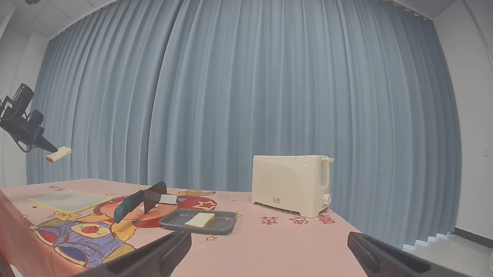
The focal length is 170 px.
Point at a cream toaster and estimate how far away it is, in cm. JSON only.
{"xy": [293, 183], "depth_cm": 44.0}
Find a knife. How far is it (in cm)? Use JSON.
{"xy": [151, 195], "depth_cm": 38.9}
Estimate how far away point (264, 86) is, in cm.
123.9
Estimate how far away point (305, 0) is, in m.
1.30
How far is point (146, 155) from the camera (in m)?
1.17
